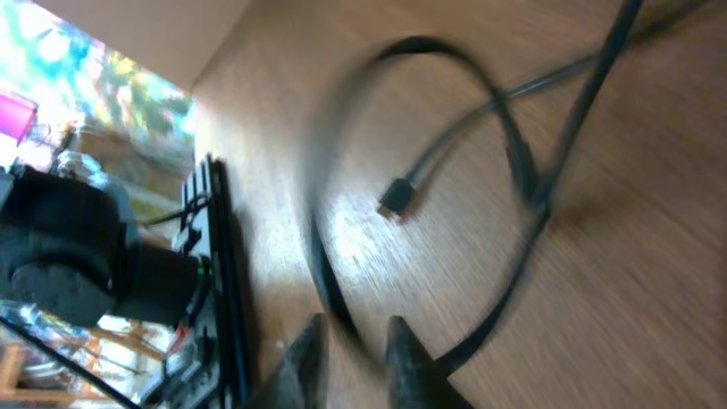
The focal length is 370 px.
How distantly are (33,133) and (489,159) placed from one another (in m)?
2.285

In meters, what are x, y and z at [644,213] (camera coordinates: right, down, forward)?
(0.118, 0.004, 0.151)

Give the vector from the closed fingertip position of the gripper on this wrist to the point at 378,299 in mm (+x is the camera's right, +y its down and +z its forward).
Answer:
(12, 24, 130)

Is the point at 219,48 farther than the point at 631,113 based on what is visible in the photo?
Yes

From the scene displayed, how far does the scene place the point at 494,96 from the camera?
22.6 centimetres

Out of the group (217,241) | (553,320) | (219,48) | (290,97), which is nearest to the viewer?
(553,320)

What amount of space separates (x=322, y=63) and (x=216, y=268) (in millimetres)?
238

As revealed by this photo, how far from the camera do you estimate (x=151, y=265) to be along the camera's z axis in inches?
11.19

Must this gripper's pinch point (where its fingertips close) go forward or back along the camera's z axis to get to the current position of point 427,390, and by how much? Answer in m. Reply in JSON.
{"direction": "back", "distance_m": 0.033}

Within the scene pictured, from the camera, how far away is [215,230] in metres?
0.360

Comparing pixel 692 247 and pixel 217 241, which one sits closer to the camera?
pixel 692 247

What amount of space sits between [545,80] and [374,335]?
0.176 metres

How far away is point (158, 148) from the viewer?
2107 mm

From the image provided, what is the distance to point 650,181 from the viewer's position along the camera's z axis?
154 mm

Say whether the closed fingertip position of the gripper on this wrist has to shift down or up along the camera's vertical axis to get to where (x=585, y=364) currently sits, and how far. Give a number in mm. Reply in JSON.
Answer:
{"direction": "down", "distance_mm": 29}

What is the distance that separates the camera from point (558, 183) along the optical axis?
0.587 ft

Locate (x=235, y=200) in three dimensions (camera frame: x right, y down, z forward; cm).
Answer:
(-13.9, -0.3, 41.1)

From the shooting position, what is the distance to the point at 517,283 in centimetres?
17.4

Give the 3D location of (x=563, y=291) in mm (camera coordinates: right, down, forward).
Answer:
(89, 39, 160)

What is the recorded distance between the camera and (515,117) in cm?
21.0

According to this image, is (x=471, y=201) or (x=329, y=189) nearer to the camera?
(x=471, y=201)

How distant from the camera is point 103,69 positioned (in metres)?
1.813

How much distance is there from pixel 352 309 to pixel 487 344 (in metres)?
0.091

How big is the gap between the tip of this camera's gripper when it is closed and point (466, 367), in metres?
0.105

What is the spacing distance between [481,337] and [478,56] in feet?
0.589

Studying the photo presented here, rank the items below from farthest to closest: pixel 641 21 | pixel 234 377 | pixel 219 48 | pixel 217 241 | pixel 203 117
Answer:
1. pixel 219 48
2. pixel 203 117
3. pixel 217 241
4. pixel 234 377
5. pixel 641 21

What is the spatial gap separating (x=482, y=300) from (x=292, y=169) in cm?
22.7
